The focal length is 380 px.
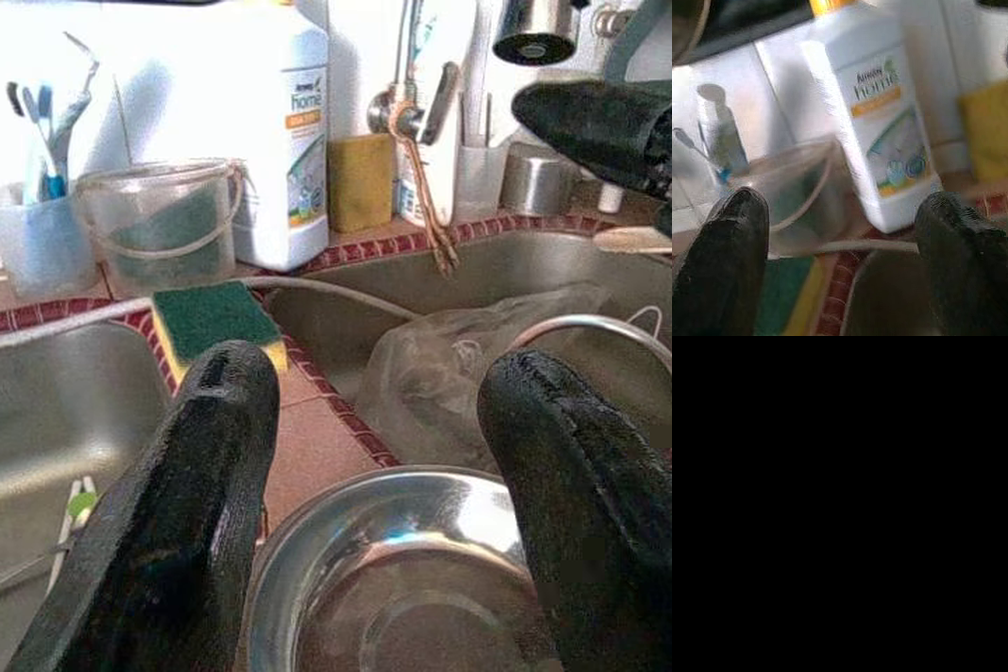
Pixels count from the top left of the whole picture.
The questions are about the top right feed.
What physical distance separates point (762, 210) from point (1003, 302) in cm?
5.9

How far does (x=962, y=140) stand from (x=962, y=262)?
0.35 m

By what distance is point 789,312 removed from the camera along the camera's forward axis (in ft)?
0.90

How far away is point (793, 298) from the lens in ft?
0.94

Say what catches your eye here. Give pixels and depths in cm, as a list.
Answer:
- white detergent bottle [871, 143]: 32.8 cm

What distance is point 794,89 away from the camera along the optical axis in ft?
1.39

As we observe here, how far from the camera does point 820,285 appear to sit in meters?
0.32

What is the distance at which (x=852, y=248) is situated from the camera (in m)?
0.36

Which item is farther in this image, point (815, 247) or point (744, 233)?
point (815, 247)

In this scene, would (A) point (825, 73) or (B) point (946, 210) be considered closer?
(B) point (946, 210)

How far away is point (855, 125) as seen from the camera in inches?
12.57

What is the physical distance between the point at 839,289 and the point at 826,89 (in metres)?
0.17

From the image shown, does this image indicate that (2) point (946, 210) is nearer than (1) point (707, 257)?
No

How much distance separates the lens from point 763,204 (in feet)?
0.33

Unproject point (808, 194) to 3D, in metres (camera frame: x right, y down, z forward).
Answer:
(-0.030, 0.024, 0.355)

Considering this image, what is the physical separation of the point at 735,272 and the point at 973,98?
34.0 centimetres

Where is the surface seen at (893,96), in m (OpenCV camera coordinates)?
(0.043, -0.058, 0.320)

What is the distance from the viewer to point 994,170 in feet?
1.26
